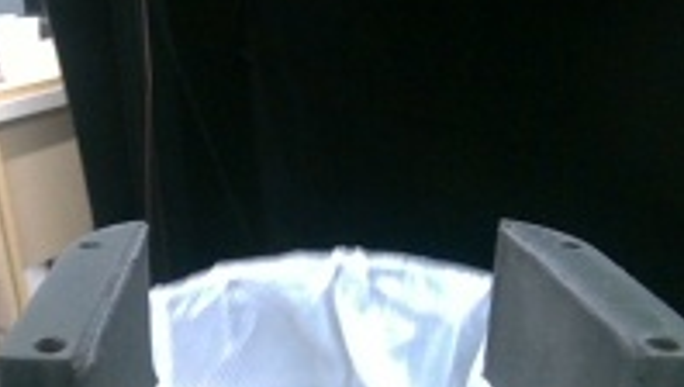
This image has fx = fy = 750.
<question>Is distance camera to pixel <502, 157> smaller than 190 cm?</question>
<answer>Yes.</answer>
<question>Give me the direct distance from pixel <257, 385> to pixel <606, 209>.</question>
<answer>85.1 cm.</answer>
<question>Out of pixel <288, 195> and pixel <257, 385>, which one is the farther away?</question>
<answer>Pixel <288, 195>.</answer>
